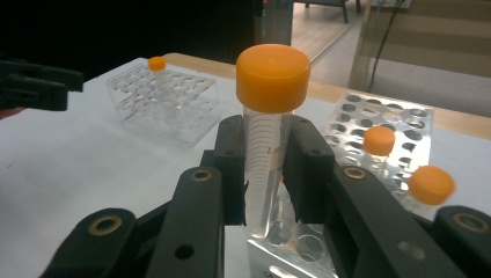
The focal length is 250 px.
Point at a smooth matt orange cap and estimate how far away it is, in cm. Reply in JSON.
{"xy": [379, 140], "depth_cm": 16.7}
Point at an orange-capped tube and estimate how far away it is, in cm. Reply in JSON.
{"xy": [273, 65], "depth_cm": 6.1}
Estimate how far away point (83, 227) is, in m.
0.056
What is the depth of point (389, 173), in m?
0.218
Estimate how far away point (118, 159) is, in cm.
35.8
